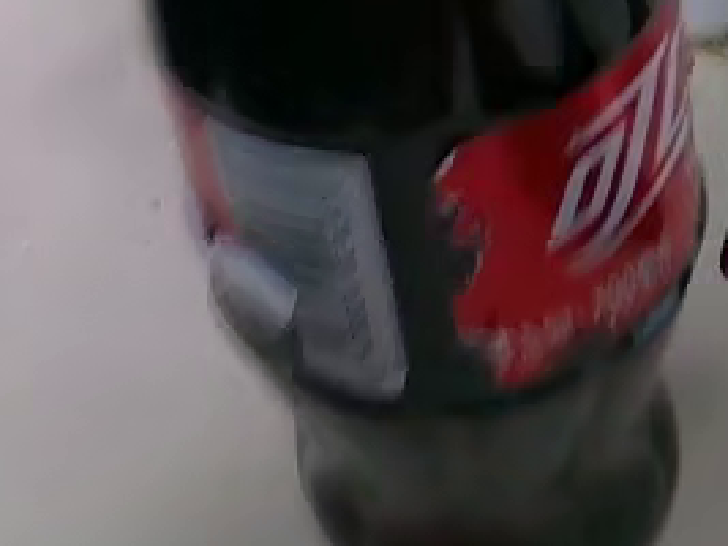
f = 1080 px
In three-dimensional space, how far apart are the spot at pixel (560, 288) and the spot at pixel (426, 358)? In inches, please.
0.6 in.
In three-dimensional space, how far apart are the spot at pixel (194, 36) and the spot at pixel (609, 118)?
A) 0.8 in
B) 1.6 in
B
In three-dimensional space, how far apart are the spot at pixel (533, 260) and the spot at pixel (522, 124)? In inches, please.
0.6 in.
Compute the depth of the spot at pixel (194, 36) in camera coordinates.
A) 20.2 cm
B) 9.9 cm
B
